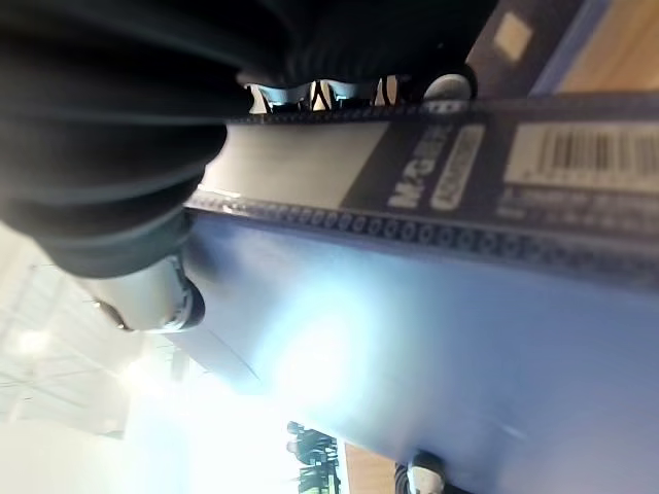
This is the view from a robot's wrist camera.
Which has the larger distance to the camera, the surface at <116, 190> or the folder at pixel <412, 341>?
folder at pixel <412, 341>
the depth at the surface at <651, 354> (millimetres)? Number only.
65
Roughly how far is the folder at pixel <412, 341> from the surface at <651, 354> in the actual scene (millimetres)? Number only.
53
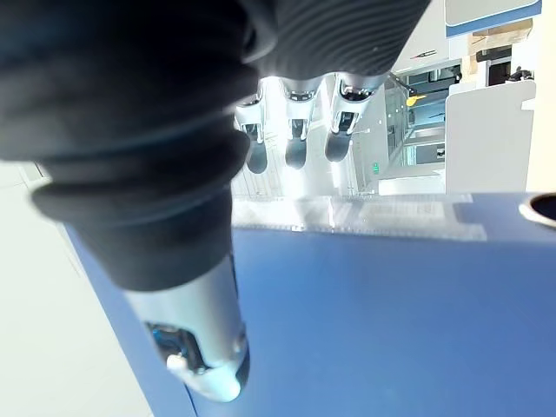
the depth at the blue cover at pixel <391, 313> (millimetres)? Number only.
121
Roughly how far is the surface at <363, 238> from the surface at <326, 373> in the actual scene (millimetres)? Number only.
87
